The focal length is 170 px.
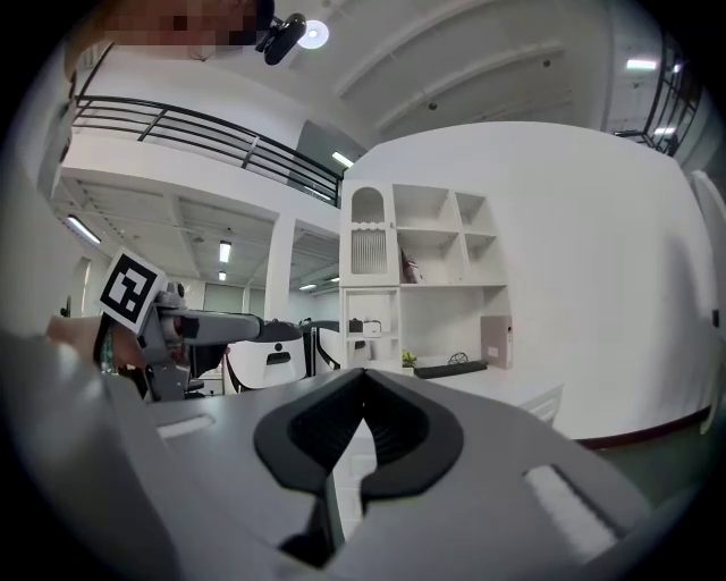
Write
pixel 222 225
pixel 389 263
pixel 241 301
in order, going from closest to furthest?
pixel 389 263 → pixel 222 225 → pixel 241 301

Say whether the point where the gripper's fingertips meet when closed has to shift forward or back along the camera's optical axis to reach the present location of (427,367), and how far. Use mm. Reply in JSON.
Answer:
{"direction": "forward", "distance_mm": 878}

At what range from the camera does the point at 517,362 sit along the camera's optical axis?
0.746m

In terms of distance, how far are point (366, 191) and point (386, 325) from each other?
4.183 ft

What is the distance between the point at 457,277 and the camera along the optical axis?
0.955m

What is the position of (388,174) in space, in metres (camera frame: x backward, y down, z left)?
(-1.933, -1.433, -0.300)

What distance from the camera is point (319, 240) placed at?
310.4 cm

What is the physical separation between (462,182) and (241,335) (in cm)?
172.6

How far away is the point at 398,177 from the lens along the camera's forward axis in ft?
5.852

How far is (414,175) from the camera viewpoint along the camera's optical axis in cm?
162.8

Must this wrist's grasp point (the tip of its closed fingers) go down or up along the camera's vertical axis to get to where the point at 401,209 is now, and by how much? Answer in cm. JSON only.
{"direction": "up", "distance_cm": 61.7}

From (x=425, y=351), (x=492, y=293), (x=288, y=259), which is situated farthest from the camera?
(x=288, y=259)

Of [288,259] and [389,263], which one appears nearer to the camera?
[389,263]

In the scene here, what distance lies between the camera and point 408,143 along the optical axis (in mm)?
1808

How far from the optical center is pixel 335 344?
1.415 meters

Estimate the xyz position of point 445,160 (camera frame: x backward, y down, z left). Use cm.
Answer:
(-138.7, -126.3, -80.2)

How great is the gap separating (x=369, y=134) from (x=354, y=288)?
4.807m

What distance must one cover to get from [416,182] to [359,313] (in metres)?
1.570

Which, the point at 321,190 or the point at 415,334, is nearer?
the point at 415,334

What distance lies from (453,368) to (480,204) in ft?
3.689

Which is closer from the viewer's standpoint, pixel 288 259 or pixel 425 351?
pixel 425 351

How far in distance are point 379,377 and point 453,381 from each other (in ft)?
2.942

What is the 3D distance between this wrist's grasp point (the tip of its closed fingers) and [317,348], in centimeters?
155.3

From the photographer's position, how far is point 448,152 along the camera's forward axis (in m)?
1.373

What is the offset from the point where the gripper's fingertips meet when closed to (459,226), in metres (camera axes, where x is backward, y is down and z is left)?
(-0.815, -0.418, -0.579)

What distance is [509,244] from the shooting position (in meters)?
0.890

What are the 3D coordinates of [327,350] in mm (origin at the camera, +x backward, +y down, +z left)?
(-1447, 560, 333)
